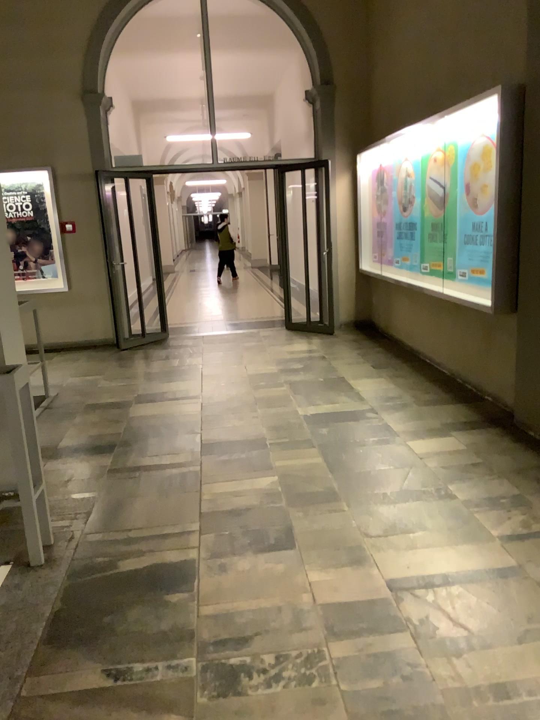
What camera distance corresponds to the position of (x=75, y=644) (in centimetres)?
215

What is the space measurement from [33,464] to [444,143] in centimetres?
402

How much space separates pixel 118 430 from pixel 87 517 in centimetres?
132

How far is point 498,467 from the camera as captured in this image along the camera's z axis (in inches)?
134

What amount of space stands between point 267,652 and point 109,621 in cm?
64

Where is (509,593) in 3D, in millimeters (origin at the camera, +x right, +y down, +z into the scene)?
(917, 921, 2270)

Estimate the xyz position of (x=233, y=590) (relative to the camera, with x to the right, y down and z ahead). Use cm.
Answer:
(-14, 97, 241)

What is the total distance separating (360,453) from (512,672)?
6.12 ft

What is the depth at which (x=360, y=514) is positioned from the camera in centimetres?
295

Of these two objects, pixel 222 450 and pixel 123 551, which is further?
pixel 222 450

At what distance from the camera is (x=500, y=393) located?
13.8ft

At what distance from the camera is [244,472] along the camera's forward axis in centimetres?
353

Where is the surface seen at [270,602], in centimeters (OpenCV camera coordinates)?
(0, 98, 232)

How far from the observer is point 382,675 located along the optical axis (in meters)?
1.92

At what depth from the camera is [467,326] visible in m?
4.69

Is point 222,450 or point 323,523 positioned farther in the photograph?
point 222,450

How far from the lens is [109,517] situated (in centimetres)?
306

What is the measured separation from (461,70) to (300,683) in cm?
442

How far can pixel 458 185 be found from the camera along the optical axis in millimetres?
4809

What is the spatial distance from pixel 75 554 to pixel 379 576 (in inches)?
54.0
